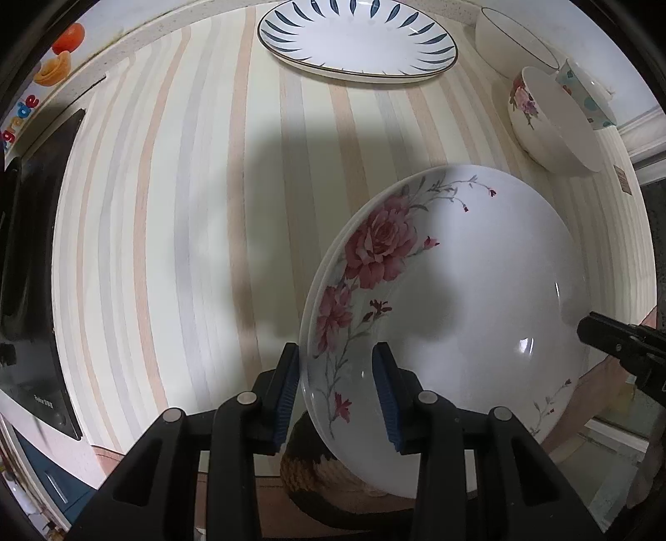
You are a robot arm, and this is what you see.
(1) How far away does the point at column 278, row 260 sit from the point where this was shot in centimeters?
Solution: The camera is 14.9 centimetres from the point at column 278, row 260.
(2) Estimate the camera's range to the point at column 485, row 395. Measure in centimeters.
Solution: 13.9 centimetres.
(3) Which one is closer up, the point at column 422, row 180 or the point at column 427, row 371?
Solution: The point at column 422, row 180 is nearer.
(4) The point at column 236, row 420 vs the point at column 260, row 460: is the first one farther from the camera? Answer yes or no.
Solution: No
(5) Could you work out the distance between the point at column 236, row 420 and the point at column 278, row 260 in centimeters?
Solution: Looks like 10.2 centimetres.
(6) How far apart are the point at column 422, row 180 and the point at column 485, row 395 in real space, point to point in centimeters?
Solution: Approximately 14.1 centimetres.
